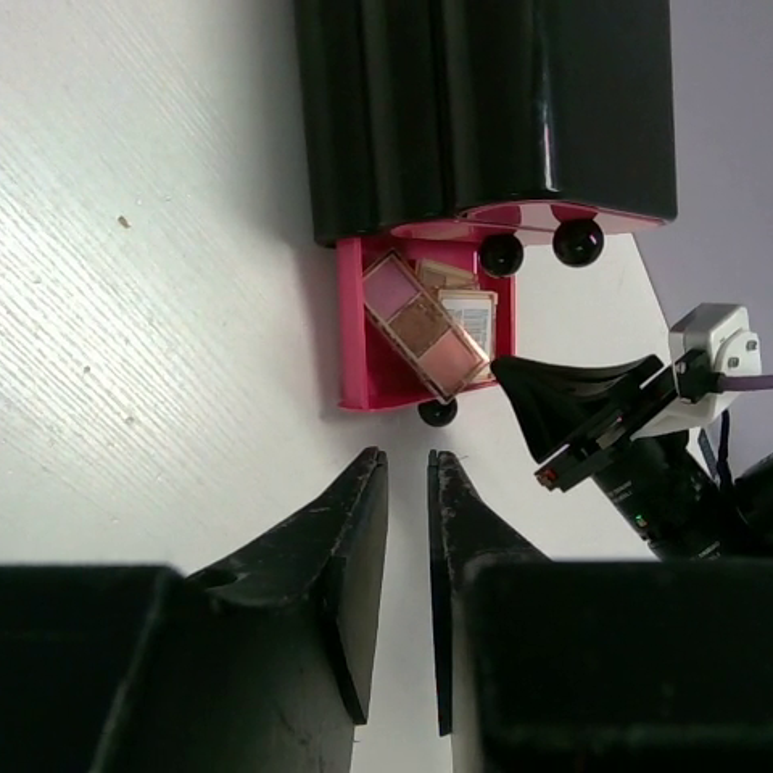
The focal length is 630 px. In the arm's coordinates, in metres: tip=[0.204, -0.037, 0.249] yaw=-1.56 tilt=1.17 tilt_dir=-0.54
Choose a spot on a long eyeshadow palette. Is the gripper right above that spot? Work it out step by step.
Long eyeshadow palette: pixel (419, 329)
Spot straight below the gripper: (40, 432)
Gap right in the picture ≈ 0.216 m
Gap up in the picture ≈ 0.065 m
Picture right, in the arm's axes = (cos(yaw), sin(yaw)) = (cos(-1.56), sin(-1.56)) = (0.011, -1.000)
Picture up, in the arm's axes = (-sin(yaw), cos(yaw)) = (1.000, 0.011)
Move = gap right · picture right + gap up · picture up = 0.216 · (0.011, -1.000) + 0.065 · (1.000, 0.011) = (0.067, -0.215) m
Target = tip + move = (0.204, -0.037) + (0.067, -0.215) = (0.271, -0.252) m
Length of the move = √(0.067² + (-0.215)²) = 0.225 m
Lined up (within 0.02 m)? 0.225 ≥ 0.02, so no
